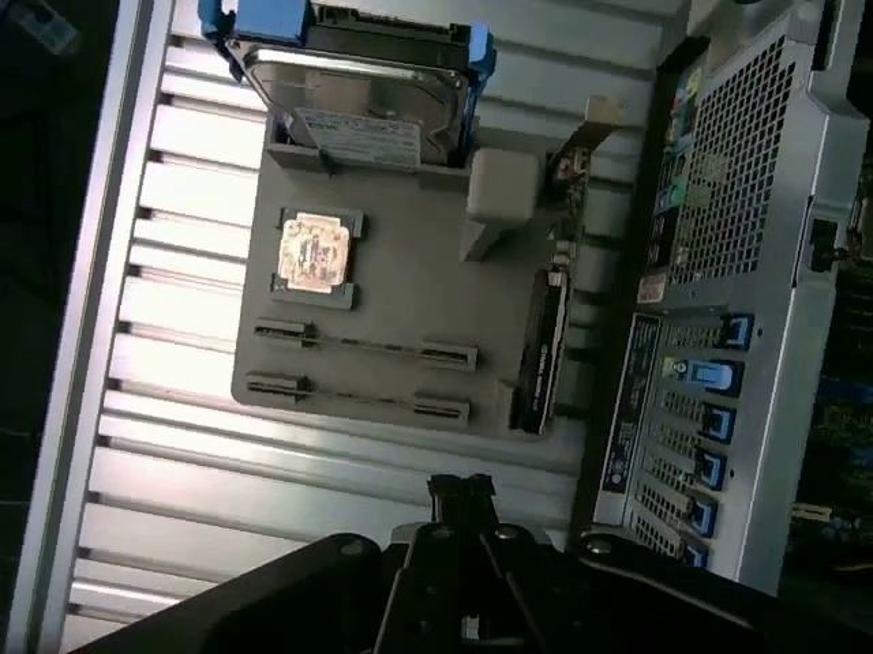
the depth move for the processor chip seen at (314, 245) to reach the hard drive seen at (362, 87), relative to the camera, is closer
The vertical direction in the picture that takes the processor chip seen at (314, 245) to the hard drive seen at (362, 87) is up.
